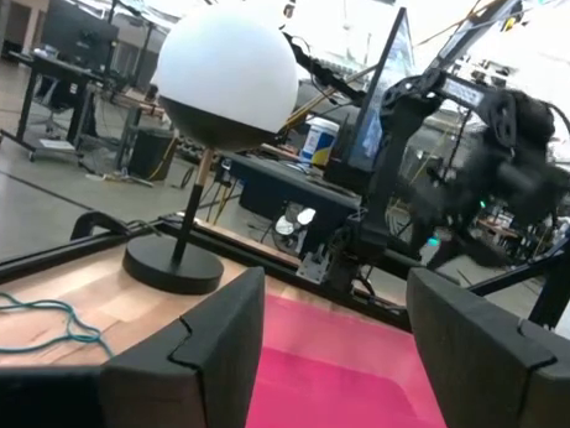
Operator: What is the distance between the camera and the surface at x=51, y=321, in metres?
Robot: 0.414 m
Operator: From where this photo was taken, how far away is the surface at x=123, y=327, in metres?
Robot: 0.448 m
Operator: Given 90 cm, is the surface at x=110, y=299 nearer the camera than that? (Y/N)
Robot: Y
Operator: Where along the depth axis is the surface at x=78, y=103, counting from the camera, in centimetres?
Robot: 388.7 cm
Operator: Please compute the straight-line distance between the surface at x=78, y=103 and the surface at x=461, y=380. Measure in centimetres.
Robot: 444.0 cm
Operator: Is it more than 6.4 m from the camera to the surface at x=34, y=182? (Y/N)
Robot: N
